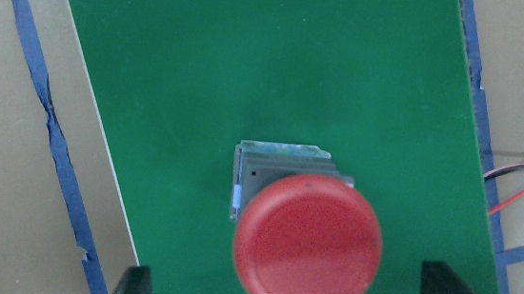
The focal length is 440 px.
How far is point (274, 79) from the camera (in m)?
0.178
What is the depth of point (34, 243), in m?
0.257
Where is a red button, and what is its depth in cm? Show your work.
Position in the image: (307, 238)
Edges: (233, 246), (381, 246)
Span in pixels = 381 - 233 = 148 px
Real span ≈ 4.6 cm
Distance = focal length * real span / span in pixels = 440 * 4.6 / 148 = 13.7 cm
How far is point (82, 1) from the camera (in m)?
0.169
